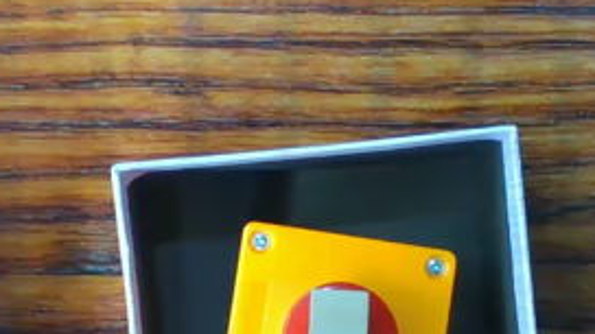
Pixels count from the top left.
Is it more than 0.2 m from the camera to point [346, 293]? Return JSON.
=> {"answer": true}
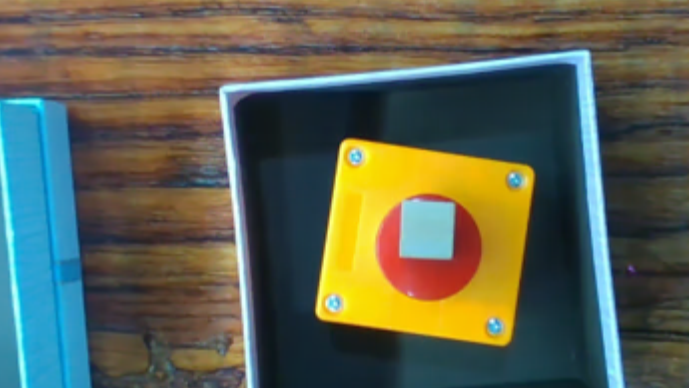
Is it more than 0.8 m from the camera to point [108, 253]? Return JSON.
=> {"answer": false}
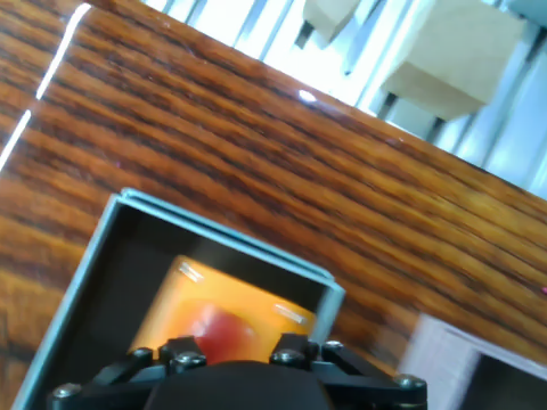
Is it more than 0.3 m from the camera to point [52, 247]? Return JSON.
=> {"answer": true}
